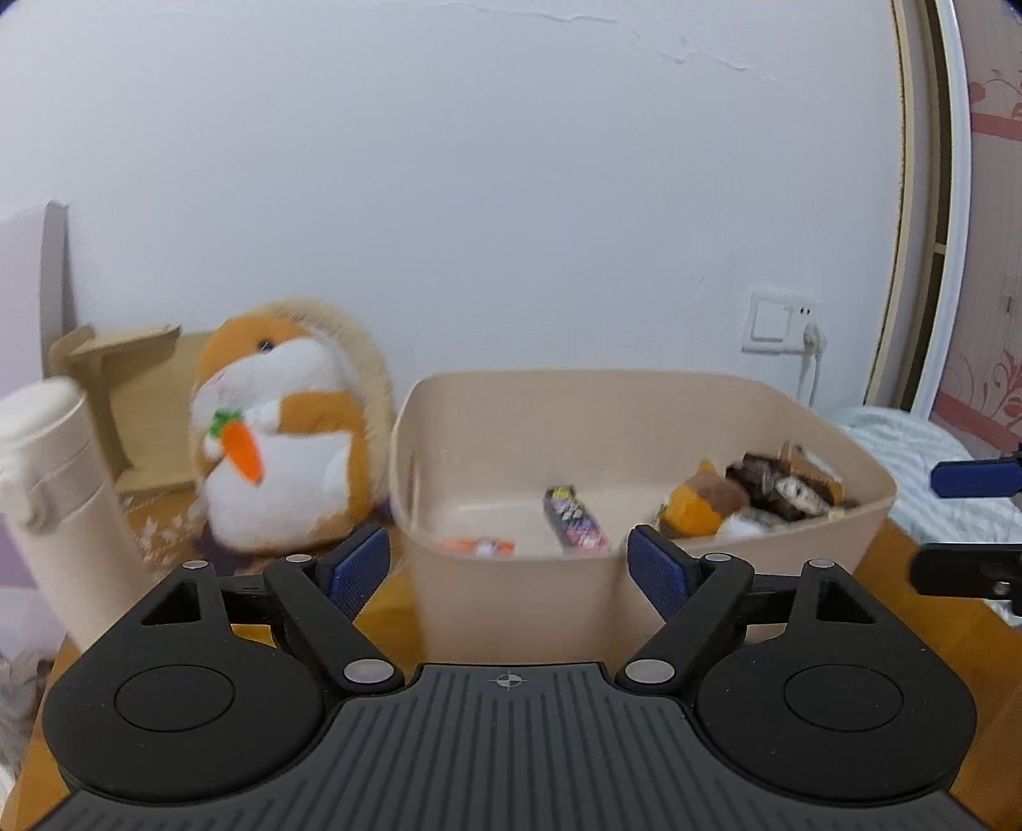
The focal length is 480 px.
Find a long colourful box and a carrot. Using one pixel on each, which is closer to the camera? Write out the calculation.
Long colourful box: at (575, 520), depth: about 34.3 cm
Carrot: at (243, 450), depth: about 26.6 cm
Comparison: 26.6 < 34.3
Closer to the camera: carrot
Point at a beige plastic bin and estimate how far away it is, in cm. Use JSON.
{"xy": [524, 606], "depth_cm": 18.6}
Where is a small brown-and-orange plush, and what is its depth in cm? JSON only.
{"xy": [699, 499], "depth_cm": 30.0}
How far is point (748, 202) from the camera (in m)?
0.500
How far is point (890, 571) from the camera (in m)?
0.312
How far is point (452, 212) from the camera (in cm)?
41.6
